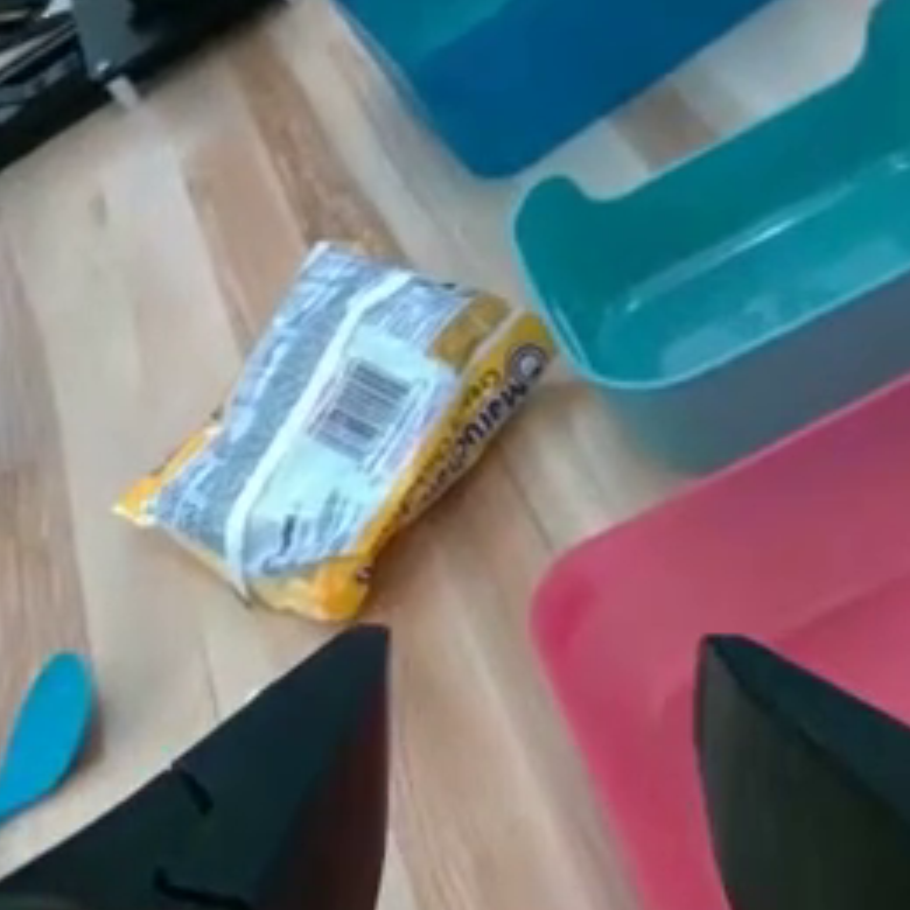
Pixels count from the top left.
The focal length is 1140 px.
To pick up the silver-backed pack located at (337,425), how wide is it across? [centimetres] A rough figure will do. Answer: around 12 centimetres
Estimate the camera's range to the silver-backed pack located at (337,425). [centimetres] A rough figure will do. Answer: around 36 centimetres
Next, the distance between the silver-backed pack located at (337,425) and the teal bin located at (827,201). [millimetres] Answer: around 178 millimetres
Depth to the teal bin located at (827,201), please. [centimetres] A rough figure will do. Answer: around 38 centimetres
